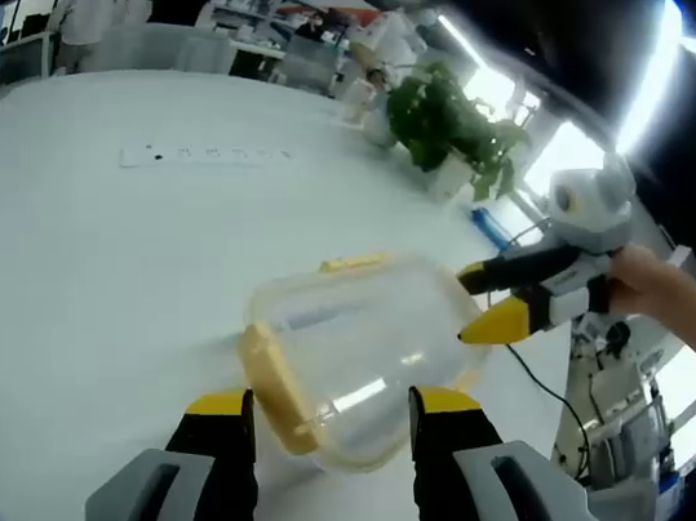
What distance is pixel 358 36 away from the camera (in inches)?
39.52

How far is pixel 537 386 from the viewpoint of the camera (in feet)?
1.01

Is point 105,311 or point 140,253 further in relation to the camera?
point 140,253

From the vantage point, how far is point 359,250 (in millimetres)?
320

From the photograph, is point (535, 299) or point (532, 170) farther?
point (532, 170)

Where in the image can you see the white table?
[79, 249]

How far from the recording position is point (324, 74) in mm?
1883

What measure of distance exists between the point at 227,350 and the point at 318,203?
0.23 m

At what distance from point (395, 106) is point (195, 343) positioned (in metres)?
0.61

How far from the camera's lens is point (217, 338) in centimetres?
16.9

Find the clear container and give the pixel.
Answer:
[357,359]

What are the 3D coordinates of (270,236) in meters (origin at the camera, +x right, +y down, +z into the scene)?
(-0.077, -0.024, 0.265)

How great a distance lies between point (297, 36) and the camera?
1.53 meters

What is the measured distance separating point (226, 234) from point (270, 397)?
0.18 metres

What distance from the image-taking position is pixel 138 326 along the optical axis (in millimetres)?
140

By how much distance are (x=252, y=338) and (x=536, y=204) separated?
162.15 inches

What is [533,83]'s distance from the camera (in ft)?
10.16

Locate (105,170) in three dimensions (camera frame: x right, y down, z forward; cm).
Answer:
(-27.3, -10.3, 20.5)

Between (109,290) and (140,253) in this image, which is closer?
(109,290)
